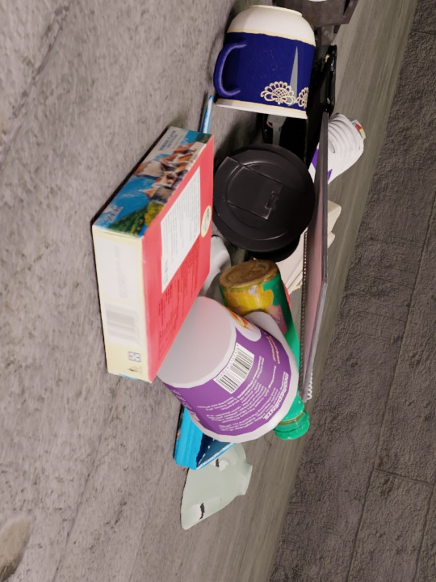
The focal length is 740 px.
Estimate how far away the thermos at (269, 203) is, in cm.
81.4
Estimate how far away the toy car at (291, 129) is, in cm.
89.3
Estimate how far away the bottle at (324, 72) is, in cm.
99.5
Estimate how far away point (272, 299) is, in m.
0.79
